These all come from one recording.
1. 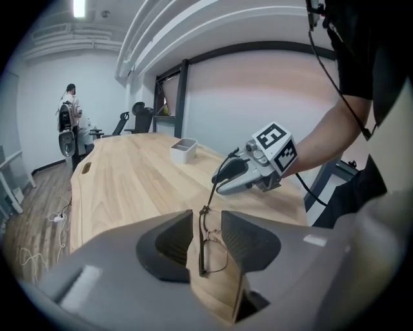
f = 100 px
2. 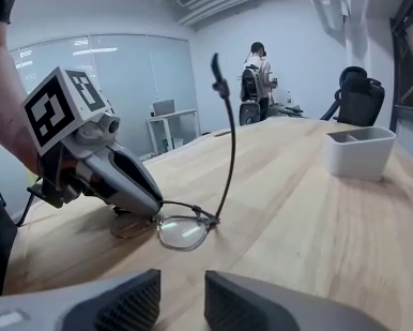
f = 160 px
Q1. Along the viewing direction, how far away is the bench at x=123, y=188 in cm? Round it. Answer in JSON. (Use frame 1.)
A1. {"result_cm": 23}

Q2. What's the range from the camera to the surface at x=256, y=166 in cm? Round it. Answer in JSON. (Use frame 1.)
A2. {"result_cm": 19}

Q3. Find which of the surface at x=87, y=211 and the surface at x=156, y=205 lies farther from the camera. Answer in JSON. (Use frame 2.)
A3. {"result": "surface at x=87, y=211"}

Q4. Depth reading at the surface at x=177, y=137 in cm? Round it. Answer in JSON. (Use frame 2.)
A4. {"result_cm": 345}

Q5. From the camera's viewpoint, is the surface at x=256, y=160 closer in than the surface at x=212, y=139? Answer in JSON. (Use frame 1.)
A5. {"result": true}

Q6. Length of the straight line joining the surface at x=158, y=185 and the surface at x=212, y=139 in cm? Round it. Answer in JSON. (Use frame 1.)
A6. {"result_cm": 98}

